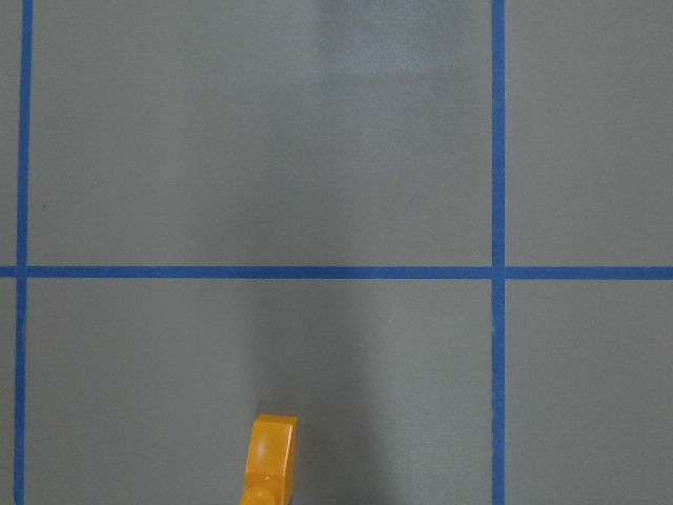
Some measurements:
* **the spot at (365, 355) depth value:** 0.388 m.
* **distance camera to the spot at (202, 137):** 0.403 m.
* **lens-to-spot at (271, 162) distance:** 0.397 m.
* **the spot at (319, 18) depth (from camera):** 0.395 m.
